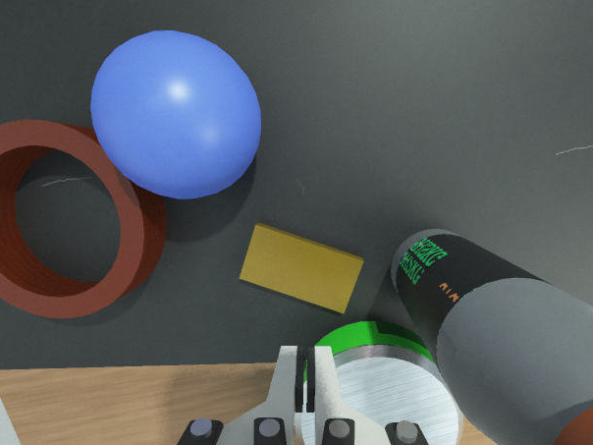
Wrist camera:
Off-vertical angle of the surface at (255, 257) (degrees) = 90
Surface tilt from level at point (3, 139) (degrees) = 0
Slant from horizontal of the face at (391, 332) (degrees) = 90
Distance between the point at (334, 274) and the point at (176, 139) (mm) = 104
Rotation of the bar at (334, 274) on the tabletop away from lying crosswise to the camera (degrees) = 18
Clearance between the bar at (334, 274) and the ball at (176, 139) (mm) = 28
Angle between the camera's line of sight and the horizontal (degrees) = 79
